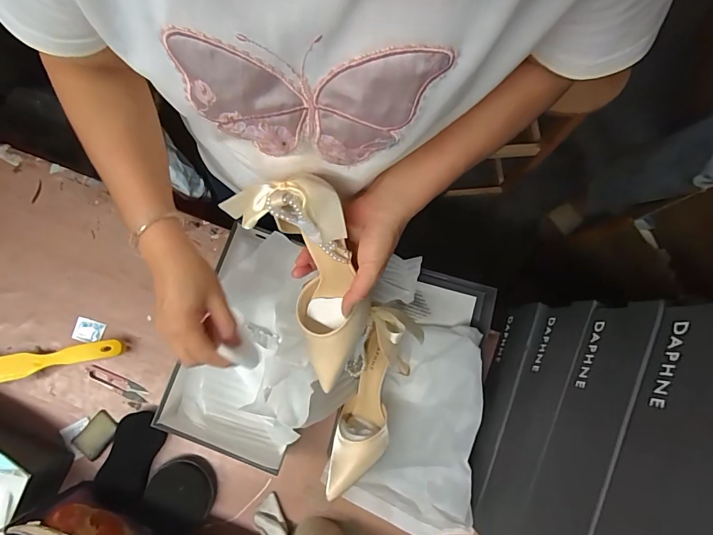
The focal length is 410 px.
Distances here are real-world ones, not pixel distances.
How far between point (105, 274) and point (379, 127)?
1.709 ft

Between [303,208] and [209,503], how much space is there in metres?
0.459

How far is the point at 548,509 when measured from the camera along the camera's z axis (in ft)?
1.340

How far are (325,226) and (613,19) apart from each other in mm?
243

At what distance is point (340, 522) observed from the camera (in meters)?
0.590

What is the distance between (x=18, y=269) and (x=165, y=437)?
1.154 feet

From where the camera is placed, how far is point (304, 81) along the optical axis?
0.275m

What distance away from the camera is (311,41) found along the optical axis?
0.248 metres

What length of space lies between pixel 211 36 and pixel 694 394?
41.2 cm

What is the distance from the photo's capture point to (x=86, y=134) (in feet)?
1.146

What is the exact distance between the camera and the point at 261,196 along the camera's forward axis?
36.4 cm

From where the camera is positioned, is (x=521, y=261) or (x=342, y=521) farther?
(x=521, y=261)

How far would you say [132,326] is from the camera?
1.960ft

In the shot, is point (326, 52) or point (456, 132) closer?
point (326, 52)

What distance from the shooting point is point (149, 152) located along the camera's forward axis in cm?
38.8

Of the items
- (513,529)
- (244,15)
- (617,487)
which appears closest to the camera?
(244,15)

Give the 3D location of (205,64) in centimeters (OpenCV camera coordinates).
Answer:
(-9.8, -13.1, 25.1)

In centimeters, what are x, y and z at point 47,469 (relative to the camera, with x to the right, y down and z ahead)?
(-40.2, 26.3, 48.5)

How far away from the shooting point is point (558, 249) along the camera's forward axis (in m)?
1.360

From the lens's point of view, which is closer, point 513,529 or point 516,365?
point 513,529

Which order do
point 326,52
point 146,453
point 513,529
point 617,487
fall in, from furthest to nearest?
point 146,453, point 513,529, point 617,487, point 326,52

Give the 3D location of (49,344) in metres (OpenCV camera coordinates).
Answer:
(-0.474, 0.119, 0.575)

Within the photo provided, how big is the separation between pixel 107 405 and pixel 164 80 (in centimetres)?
51.1
